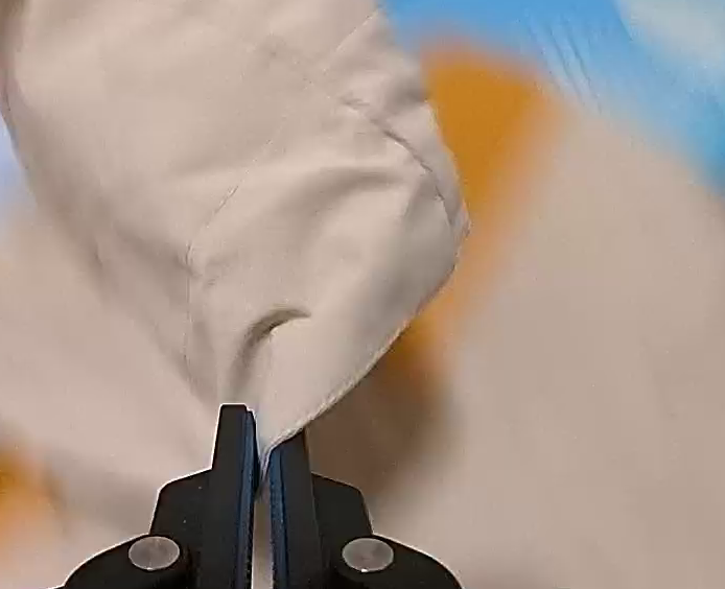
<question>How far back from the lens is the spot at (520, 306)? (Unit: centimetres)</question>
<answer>31.3 centimetres</answer>
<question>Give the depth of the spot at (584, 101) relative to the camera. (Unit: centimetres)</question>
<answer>41.4 centimetres</answer>
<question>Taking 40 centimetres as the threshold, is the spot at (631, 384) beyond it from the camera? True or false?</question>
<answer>false</answer>
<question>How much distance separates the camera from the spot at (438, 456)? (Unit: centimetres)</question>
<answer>26.5 centimetres</answer>
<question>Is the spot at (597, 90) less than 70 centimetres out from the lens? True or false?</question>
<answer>true</answer>
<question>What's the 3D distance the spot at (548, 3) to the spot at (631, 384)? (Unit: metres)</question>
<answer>0.370 metres</answer>
